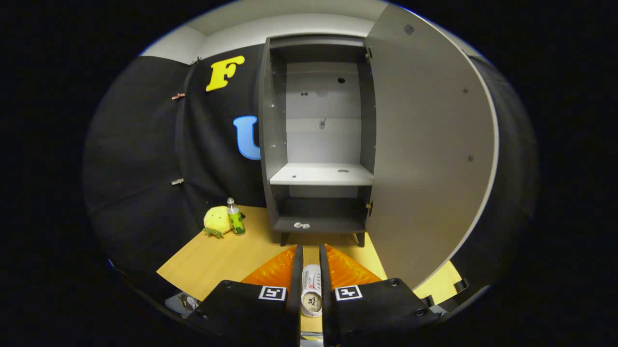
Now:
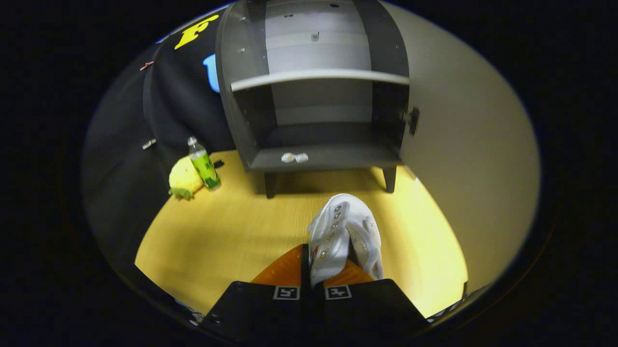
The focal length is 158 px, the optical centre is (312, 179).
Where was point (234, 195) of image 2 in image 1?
[256, 241]
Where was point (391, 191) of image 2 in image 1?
[362, 246]
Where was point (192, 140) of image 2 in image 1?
[231, 200]
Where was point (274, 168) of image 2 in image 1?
[289, 230]
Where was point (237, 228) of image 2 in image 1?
[259, 263]
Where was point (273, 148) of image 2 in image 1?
[288, 216]
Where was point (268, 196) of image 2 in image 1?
[281, 245]
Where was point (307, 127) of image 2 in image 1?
[311, 200]
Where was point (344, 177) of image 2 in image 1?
[333, 237]
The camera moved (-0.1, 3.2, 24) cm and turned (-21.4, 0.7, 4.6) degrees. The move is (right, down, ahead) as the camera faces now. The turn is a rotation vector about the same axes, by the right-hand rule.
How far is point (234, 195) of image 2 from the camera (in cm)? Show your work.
In image 1: (256, 241)
Lens distortion: too large to triangulate
Estimated depth ≈ 43.0 cm
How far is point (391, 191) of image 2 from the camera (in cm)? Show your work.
In image 1: (362, 246)
Lens distortion: too large to triangulate
Estimated depth ≈ 39.2 cm
